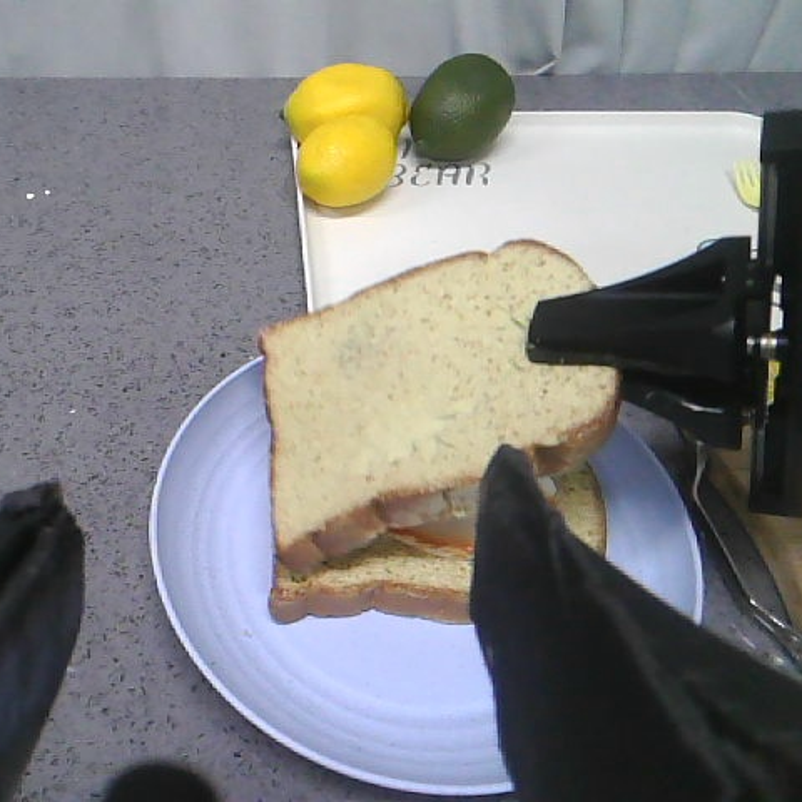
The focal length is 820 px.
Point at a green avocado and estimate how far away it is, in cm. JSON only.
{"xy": [463, 107], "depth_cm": 56.2}
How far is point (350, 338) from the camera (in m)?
0.342
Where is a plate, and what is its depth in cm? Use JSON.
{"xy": [378, 697], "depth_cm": 31.6}
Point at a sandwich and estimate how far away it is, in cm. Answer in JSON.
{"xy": [396, 385], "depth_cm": 32.1}
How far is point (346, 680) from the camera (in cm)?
32.0
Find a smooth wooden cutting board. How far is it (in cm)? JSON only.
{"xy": [792, 543], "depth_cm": 35.3}
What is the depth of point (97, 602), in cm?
34.5
